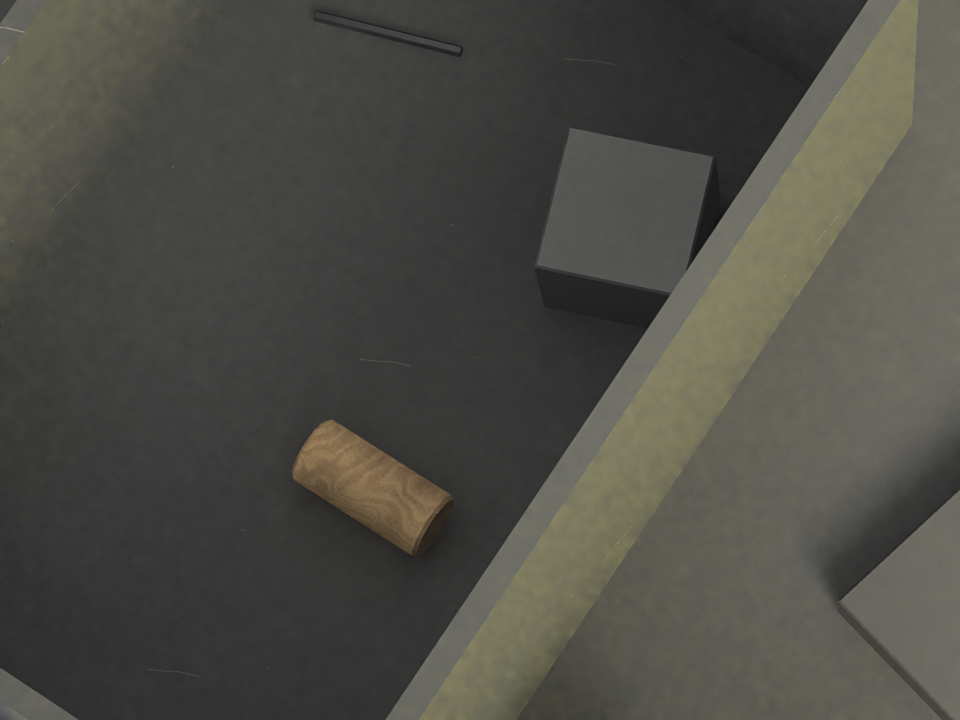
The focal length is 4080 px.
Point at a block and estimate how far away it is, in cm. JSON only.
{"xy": [623, 225], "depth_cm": 150.1}
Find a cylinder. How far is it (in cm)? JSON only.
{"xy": [372, 487], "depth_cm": 151.3}
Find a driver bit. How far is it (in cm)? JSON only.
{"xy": [388, 33], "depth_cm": 158.3}
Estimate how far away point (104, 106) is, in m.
1.53
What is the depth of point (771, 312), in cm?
151.7
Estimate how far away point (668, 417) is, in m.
1.45
